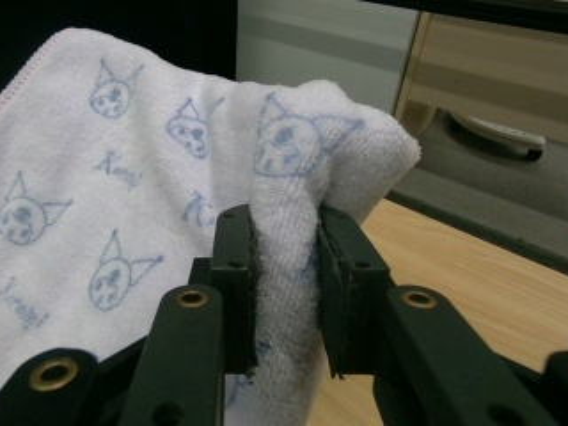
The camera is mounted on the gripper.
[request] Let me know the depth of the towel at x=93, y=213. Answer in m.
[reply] The towel at x=93, y=213 sits about 0.121 meters away.
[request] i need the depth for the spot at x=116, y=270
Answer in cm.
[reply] Roughly 10.4 centimeters from the viewpoint.
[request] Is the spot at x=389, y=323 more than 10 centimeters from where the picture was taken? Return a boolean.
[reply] false
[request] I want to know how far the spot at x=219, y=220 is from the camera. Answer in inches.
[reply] I'd say 3.6 inches.
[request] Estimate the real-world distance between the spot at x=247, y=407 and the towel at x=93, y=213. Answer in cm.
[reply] I'd say 7.8 centimeters.
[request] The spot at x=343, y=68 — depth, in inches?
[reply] Close to 54.0 inches.
